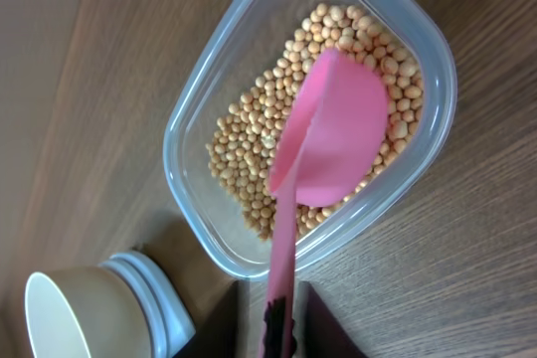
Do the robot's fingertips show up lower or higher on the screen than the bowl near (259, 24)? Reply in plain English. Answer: The robot's fingertips are lower in the image.
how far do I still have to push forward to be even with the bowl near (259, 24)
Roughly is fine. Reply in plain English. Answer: I'd say 11 cm.
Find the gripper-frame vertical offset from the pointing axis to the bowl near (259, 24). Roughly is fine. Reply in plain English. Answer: A correction of 7 cm up.
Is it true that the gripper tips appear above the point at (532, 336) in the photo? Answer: Yes.
